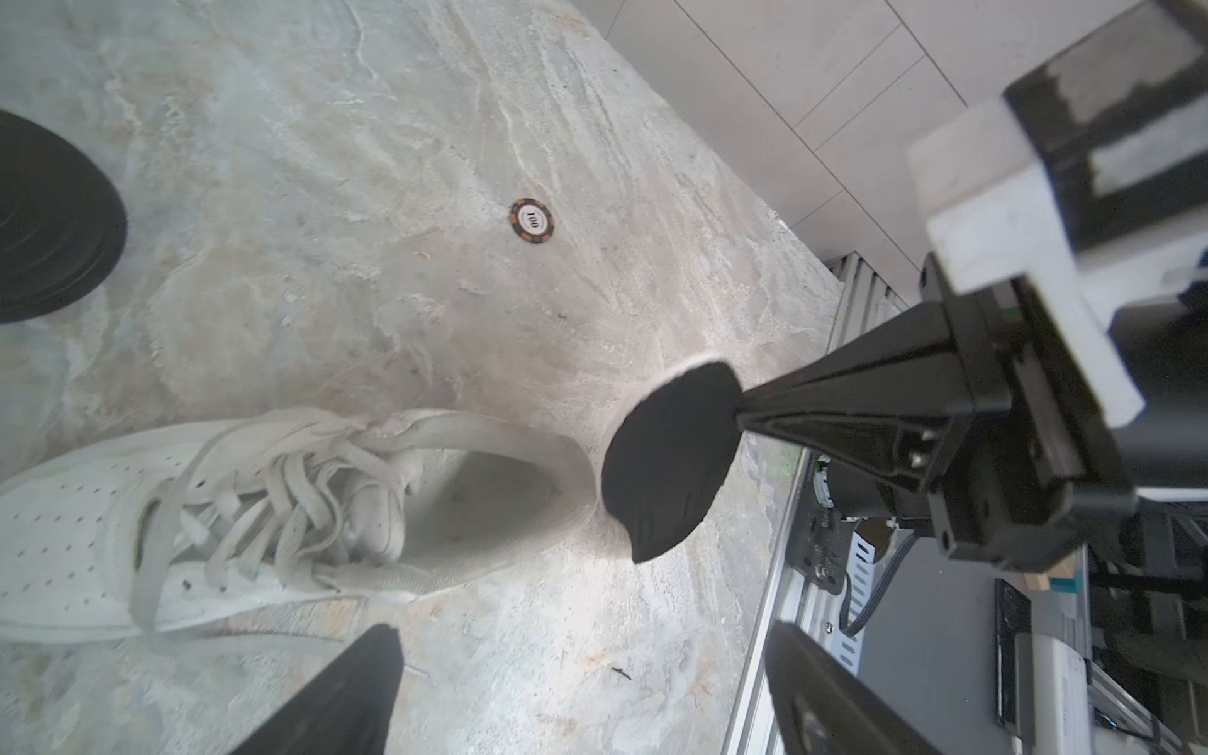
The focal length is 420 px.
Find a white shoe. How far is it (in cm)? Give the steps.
Position in the image: (173, 528)
Endpoints: (278, 411), (302, 600)
Size in the image = sqrt((302 - 278)^2 + (600 - 411)^2) = 191 px
True size: about 7.9 cm
Depth = focal length * true size / size in the image = 420 * 7.9 / 191 = 17.4 cm
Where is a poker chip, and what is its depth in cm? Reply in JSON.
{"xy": [530, 216], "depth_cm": 37.1}
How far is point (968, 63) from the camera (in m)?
0.406
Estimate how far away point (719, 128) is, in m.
0.528
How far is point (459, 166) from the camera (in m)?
0.351
